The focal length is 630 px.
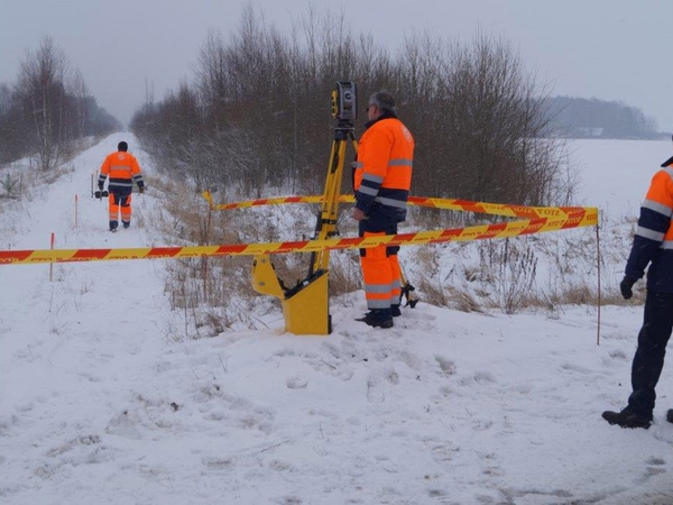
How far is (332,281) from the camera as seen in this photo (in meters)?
7.52

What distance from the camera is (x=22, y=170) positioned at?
1507 inches

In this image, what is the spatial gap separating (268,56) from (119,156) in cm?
1449

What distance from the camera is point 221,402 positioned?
4719 millimetres

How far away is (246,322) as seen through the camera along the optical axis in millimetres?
6536

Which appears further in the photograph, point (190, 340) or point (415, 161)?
point (415, 161)

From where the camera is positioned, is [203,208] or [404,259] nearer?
[404,259]

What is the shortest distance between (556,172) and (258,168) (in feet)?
39.4

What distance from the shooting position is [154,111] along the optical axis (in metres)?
68.4

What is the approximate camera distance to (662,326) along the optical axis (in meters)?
4.28

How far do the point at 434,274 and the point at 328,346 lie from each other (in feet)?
23.9

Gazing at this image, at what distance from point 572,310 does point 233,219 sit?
11842mm

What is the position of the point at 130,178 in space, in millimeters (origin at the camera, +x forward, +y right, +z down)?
(15332, -4984, -1779)

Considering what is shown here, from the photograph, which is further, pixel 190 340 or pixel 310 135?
pixel 310 135

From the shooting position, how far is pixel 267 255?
230 inches

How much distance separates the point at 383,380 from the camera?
5.07 m

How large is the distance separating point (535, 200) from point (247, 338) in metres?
16.0

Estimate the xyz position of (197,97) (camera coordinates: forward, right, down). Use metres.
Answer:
(34.85, -7.63, -8.55)

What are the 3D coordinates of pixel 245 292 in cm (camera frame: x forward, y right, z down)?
(795, -115, 50)

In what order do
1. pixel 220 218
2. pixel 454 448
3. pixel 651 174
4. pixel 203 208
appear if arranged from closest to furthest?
pixel 454 448
pixel 220 218
pixel 203 208
pixel 651 174

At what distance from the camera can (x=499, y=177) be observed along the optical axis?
64.9 feet

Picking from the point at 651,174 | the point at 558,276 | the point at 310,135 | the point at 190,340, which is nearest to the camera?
the point at 190,340

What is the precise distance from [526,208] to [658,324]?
296 cm
